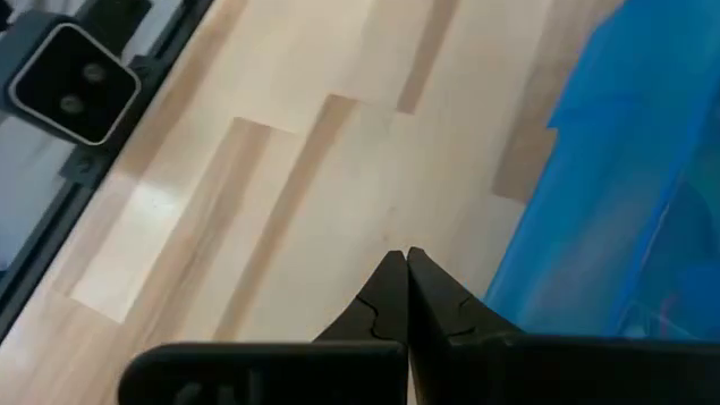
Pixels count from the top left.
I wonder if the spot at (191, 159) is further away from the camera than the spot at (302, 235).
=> yes
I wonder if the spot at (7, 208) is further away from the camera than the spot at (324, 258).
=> yes
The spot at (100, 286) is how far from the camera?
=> approximately 169 millimeters
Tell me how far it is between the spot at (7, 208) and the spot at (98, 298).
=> approximately 84 millimeters
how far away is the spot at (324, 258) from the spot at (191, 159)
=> approximately 89 millimeters
